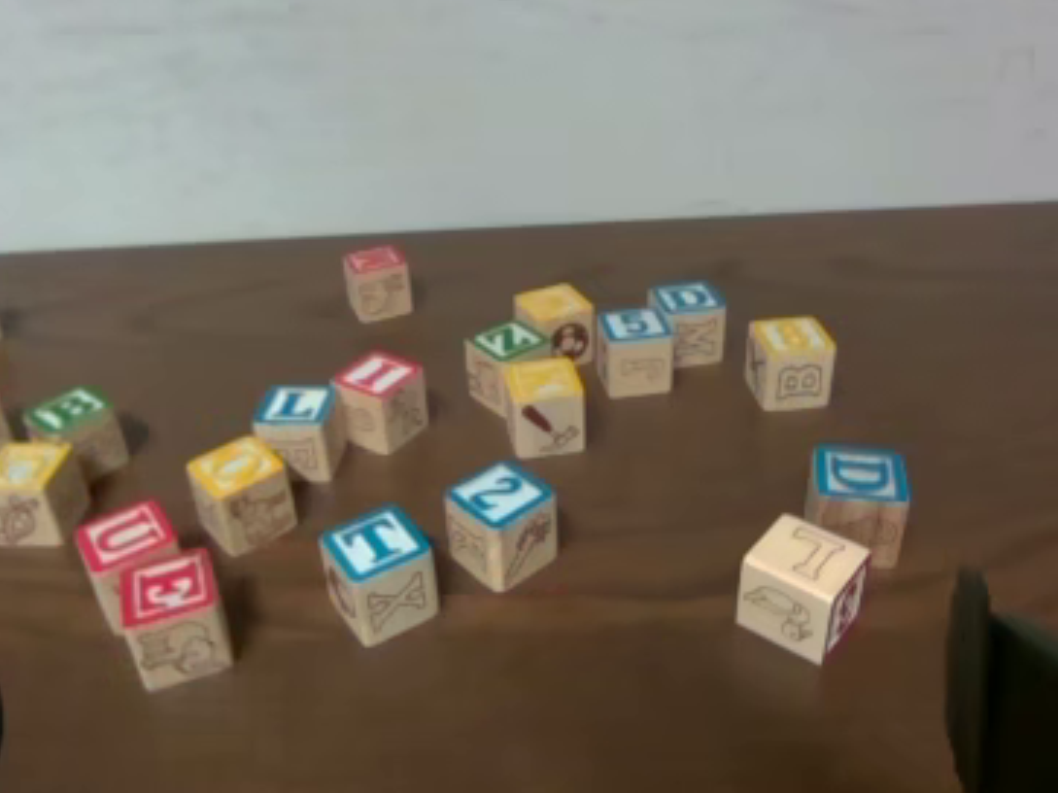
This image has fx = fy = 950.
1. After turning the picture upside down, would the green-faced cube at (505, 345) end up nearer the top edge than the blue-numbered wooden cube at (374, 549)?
No.
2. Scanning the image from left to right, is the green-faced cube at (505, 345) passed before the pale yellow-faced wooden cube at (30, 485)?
No.
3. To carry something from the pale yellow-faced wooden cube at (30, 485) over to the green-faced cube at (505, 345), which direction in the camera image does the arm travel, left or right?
Right.
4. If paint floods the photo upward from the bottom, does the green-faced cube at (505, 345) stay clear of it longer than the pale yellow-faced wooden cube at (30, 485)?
Yes.
